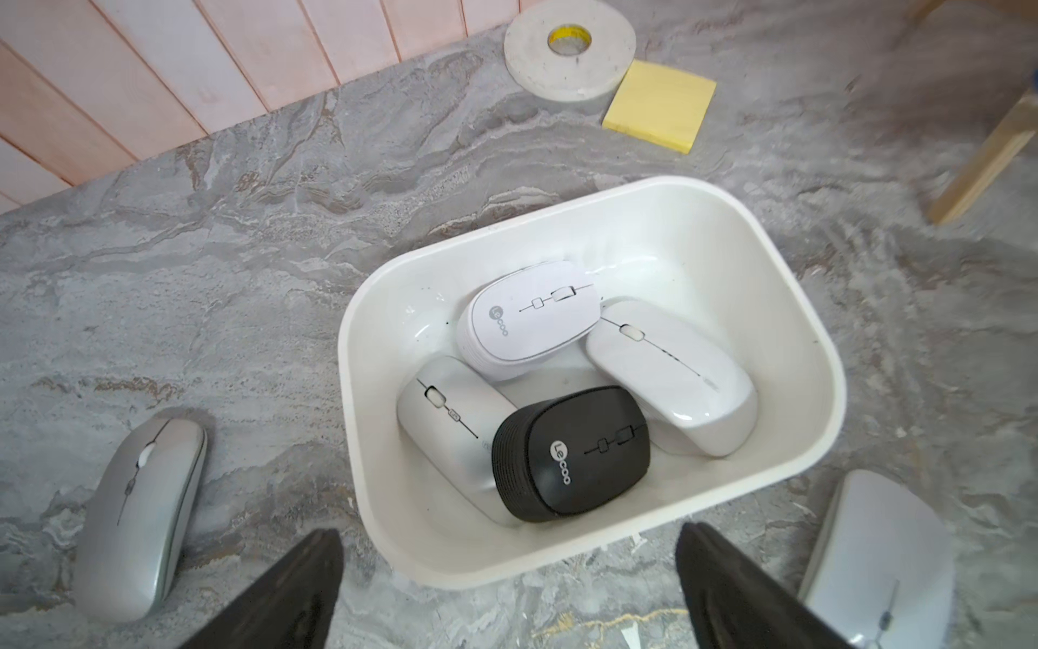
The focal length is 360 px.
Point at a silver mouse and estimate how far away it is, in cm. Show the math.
Position in the image: (138, 510)
Edges: (88, 504), (184, 530)
Size in pixels = sqrt((184 - 88)**2 + (530 - 504)**2) = 99 px
Real size ~ 6.0 cm
Depth = focal length * real size / size in pixels = 360 * 6.0 / 99 = 21.8 cm
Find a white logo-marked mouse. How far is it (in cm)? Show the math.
Position in the image: (683, 377)
Edges: (647, 410), (704, 337)
Size in pixels = sqrt((704 - 647)**2 + (410 - 337)**2) = 93 px
Real size ~ 5.7 cm
Depth = focal length * real size / size in pixels = 360 * 5.7 / 93 = 22.1 cm
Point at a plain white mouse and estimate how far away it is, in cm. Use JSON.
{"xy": [877, 584], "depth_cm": 18.5}
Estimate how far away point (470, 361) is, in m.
0.24
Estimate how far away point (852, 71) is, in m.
0.32
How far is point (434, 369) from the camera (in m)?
0.23
